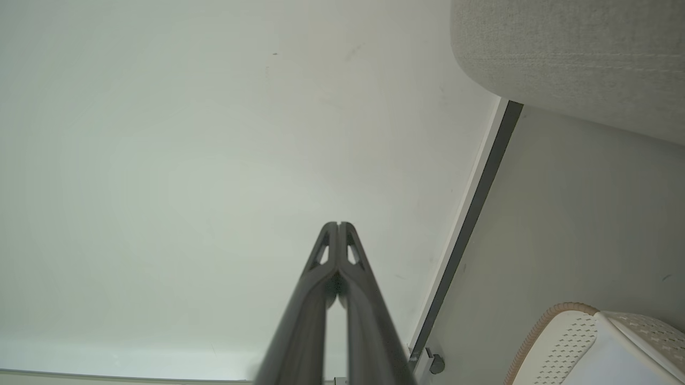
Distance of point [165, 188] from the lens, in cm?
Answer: Its depth is about 67.3 cm.
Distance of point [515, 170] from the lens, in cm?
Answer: Its depth is about 65.2 cm.
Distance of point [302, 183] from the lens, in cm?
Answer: Its depth is about 69.6 cm.
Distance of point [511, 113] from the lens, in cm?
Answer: Its depth is about 63.3 cm.
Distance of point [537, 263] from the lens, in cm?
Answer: Its depth is about 57.6 cm.
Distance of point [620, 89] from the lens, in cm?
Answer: Its depth is about 16.4 cm.
